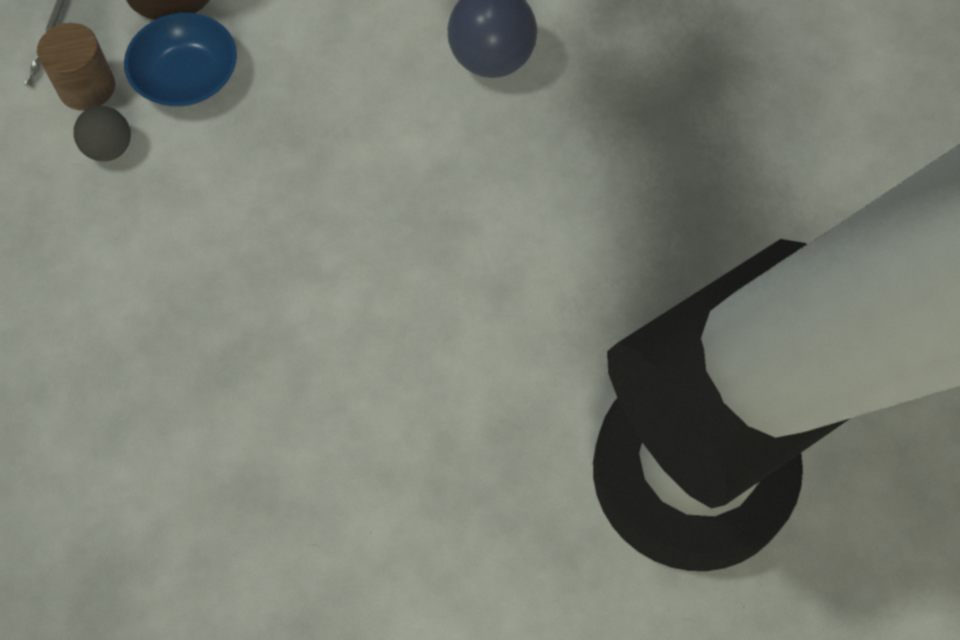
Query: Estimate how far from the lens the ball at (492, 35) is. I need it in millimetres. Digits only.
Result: 878
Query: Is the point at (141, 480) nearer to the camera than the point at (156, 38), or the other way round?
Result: point at (141, 480)
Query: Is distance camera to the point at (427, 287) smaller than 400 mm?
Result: No.
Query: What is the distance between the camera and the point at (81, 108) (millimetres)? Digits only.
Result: 917
